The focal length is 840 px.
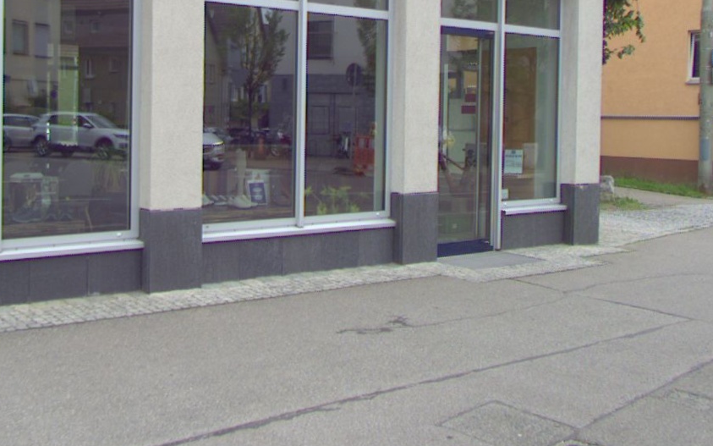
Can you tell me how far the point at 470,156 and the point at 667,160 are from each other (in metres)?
11.0

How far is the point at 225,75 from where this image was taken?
17127mm

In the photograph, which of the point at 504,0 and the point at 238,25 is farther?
the point at 238,25

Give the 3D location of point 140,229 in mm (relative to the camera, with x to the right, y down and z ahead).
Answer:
(-1714, 70, 6571)

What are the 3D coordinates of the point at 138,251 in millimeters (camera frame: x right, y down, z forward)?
(-1702, 230, 6468)

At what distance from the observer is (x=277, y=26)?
1629 centimetres

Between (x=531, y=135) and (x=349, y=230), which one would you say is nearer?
(x=349, y=230)

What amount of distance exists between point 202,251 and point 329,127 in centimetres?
901

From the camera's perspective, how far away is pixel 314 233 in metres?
7.81

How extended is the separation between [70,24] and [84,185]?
4.44 m

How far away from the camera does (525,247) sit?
982cm

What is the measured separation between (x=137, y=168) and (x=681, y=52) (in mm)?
18961

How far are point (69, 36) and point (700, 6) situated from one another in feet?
53.0

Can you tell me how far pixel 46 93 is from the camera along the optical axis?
11644mm

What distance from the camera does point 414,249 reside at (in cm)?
858

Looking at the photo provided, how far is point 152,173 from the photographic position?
6444 mm

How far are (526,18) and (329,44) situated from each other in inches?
227

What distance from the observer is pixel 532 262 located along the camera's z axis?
8.89 m

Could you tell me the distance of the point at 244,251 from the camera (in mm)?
7228

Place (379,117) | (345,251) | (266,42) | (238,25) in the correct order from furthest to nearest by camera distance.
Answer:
(266,42)
(238,25)
(379,117)
(345,251)

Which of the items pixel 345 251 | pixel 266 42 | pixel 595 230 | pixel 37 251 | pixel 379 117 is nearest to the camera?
pixel 37 251

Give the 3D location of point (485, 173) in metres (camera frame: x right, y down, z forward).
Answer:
(1.35, -0.53, 9.60)

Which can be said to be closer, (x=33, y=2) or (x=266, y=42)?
(x=33, y=2)
